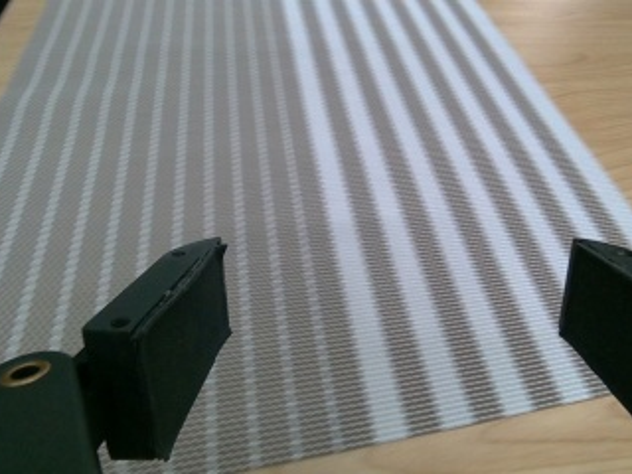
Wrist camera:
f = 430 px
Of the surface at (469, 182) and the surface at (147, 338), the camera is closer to the surface at (147, 338).
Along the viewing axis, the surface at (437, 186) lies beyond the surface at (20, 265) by 3 cm.
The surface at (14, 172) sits 20 cm from the camera.
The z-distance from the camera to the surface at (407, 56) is 27 cm.
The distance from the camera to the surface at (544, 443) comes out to 13 cm.
